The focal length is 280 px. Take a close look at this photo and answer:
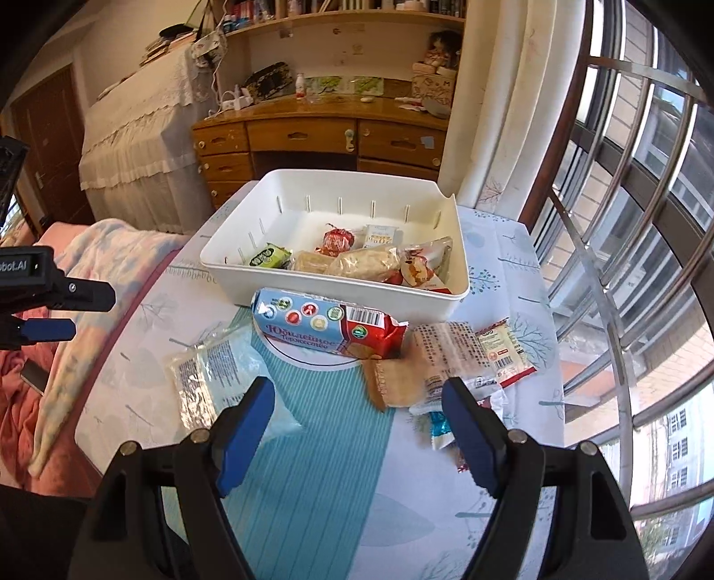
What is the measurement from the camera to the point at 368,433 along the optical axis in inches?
10.18

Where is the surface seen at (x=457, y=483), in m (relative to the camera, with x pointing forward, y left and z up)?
(0.222, -0.101, -0.180)

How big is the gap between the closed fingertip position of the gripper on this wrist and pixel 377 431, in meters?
0.160

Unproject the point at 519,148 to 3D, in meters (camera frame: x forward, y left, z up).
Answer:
(0.349, -0.278, 0.273)

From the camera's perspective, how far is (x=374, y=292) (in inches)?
10.53

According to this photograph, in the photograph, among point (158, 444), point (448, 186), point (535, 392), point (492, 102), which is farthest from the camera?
point (448, 186)

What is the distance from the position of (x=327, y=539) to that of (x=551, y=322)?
0.410 m

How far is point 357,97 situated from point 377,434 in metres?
1.300

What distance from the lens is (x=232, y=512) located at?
197mm

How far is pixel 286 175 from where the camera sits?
1.407ft

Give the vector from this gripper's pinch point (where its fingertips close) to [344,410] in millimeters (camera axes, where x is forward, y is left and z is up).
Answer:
(144, 15, -73)

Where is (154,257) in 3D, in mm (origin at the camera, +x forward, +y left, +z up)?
(570, 541, 132)

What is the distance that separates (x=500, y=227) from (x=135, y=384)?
0.683 meters

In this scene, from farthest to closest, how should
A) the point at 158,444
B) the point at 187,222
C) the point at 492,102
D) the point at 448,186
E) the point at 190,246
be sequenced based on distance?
the point at 187,222, the point at 448,186, the point at 190,246, the point at 492,102, the point at 158,444

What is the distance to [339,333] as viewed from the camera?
0.268 meters

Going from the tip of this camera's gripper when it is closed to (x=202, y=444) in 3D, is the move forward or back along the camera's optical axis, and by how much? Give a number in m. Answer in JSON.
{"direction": "back", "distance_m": 0.063}

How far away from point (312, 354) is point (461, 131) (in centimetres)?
48.2

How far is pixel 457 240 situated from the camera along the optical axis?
1.064 ft

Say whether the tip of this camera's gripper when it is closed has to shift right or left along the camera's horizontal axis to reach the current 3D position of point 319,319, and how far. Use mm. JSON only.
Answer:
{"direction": "left", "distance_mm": 40}

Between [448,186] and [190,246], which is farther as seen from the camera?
[448,186]

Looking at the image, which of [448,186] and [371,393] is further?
[448,186]

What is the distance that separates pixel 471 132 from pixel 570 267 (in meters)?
0.331

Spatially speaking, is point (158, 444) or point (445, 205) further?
point (445, 205)

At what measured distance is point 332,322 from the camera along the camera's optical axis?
0.881 ft

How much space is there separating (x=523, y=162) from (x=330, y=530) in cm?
60.1

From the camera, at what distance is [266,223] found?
1.457ft

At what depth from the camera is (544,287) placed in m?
0.383
